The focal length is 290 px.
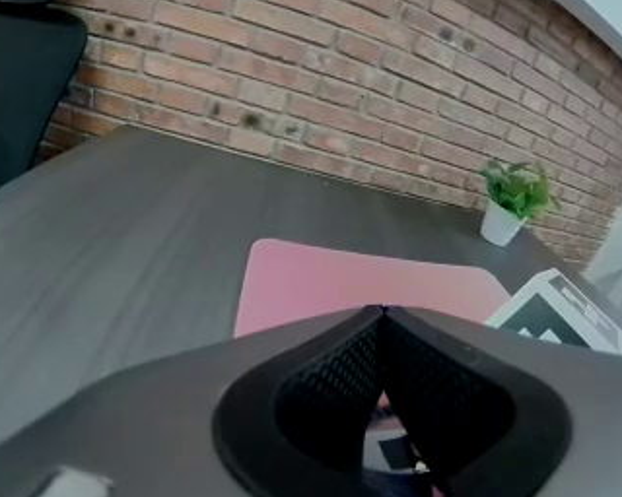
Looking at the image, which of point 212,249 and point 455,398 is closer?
point 455,398

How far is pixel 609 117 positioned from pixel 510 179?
620mm

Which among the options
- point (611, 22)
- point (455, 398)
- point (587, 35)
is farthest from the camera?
point (587, 35)

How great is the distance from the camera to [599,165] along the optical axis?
0.74m

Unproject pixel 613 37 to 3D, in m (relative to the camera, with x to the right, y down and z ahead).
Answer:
(0.828, -0.543, 0.392)

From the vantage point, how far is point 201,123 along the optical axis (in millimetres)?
664

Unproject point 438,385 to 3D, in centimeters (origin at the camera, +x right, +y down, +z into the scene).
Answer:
(3.6, 4.3, 8.3)

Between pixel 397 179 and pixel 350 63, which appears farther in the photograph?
pixel 397 179

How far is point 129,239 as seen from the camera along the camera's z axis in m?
0.37

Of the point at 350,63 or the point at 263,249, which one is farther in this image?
the point at 350,63

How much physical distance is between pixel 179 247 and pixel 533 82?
936 mm

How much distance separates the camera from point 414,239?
572 mm

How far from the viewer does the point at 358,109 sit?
644 mm

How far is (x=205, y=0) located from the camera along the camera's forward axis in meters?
0.50

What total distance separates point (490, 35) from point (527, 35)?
129 mm

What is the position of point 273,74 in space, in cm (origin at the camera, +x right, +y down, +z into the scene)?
(-10.2, -38.9, 60.0)

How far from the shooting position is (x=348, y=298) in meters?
0.39

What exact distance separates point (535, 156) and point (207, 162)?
0.94m

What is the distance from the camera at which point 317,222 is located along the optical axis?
0.53 metres

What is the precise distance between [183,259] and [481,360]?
1.194 feet

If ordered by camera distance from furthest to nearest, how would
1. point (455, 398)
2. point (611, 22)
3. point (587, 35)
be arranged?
point (587, 35)
point (611, 22)
point (455, 398)

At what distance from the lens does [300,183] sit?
0.66 metres

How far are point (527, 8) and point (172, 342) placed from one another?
100.6 centimetres
